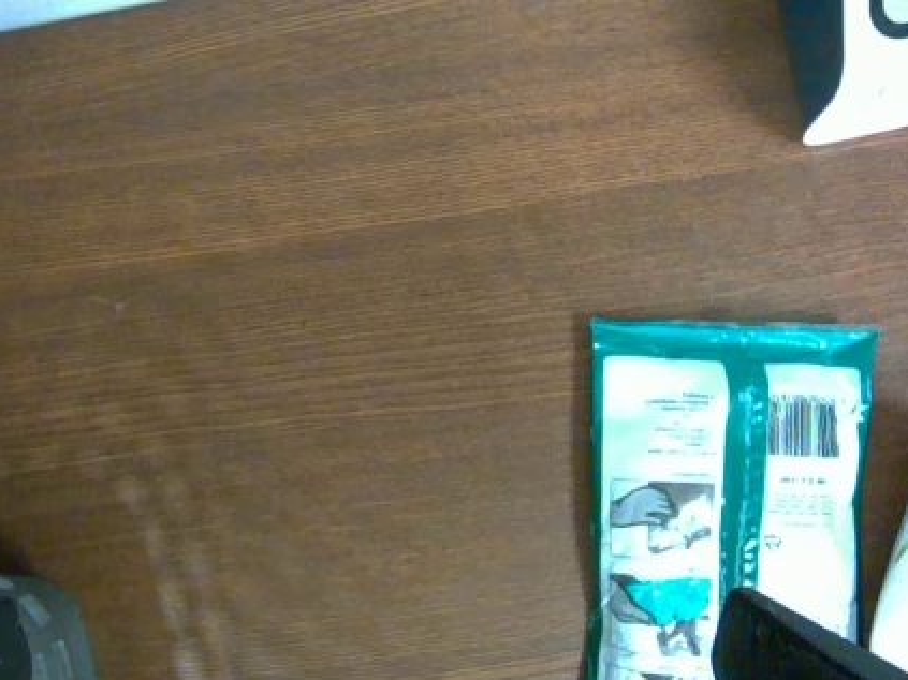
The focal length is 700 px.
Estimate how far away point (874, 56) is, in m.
0.306
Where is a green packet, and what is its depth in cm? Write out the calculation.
Location: (733, 404)
Edge pixels: (595, 545), (855, 553)
Size in the image = √((855 − 595)² + (553 − 545)²) = 260 px
Actual size ≈ 12.7 cm
Depth = focal length × actual size ÷ size in the image = 700 × 12.7 ÷ 260 = 34.2 cm
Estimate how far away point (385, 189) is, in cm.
38.2
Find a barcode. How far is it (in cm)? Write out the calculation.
Location: (799, 415)
Edge pixels: (771, 426), (836, 426)
Size in the image = 836 − 771 = 65 px
Actual size ≈ 3.2 cm
Depth = focal length × actual size ÷ size in the image = 700 × 3.2 ÷ 65 = 34.5 cm
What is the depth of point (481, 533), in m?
0.370
